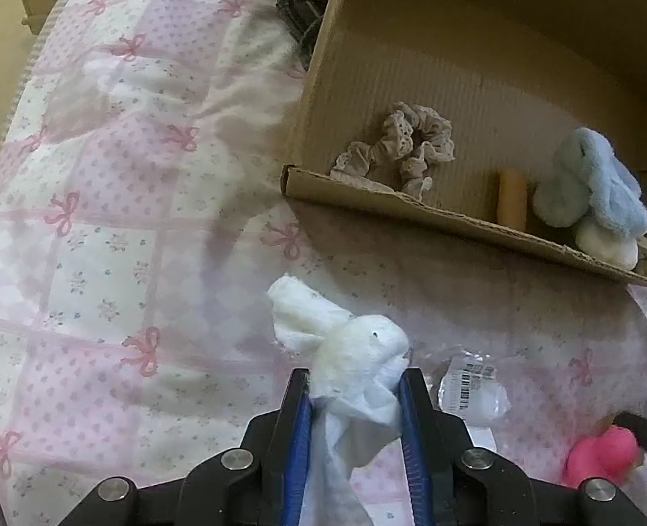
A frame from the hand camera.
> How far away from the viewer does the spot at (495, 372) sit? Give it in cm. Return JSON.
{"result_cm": 20.6}
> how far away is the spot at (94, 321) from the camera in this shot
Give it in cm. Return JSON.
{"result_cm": 18.0}
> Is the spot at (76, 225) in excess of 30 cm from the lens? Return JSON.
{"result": false}
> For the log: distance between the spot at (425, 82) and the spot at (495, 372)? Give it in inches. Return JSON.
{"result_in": 7.3}
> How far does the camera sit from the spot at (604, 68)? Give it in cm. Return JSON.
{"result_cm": 25.7}
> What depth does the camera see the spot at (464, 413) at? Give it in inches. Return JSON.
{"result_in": 7.6}
